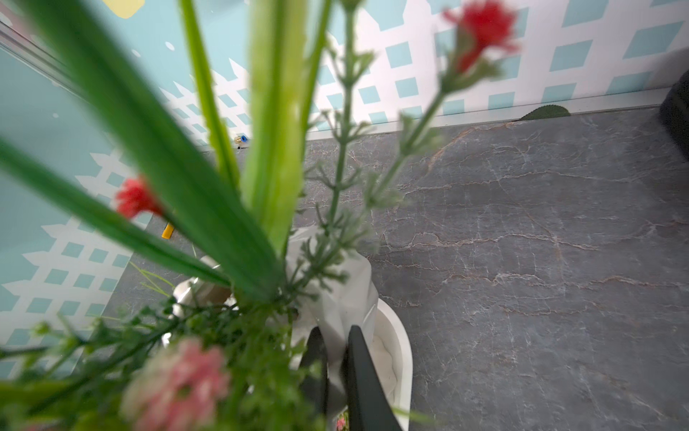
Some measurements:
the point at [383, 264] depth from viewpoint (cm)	30.4
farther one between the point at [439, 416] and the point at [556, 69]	point at [556, 69]
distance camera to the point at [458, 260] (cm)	26.8
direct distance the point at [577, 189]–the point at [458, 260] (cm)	13.3
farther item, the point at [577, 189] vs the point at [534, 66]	point at [534, 66]
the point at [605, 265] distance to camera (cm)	21.3
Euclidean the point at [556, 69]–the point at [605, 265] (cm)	20.7
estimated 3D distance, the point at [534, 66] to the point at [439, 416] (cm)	36.6
